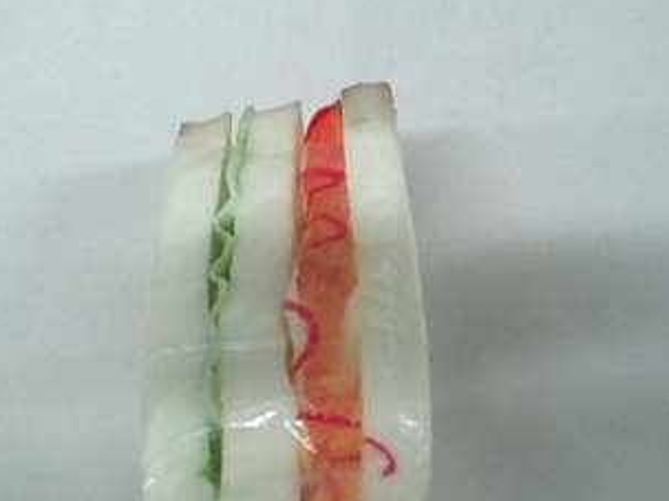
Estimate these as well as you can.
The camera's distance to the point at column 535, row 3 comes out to 239 mm.
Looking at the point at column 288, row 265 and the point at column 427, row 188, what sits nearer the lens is the point at column 288, row 265.
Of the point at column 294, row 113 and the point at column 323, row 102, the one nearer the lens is the point at column 294, row 113.
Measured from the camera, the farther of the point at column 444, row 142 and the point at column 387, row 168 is the point at column 444, row 142.
